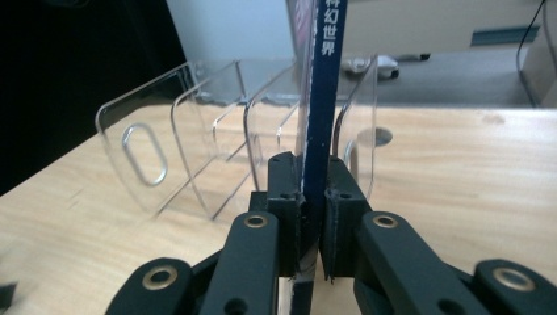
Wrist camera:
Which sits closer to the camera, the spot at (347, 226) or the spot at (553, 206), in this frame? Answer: the spot at (347, 226)
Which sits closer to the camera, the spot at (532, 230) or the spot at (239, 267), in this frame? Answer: the spot at (239, 267)
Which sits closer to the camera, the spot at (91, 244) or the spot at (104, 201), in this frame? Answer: the spot at (91, 244)
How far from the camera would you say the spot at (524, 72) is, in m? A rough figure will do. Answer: 1.51 m
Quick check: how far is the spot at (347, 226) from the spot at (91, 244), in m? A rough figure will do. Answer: 0.36 m
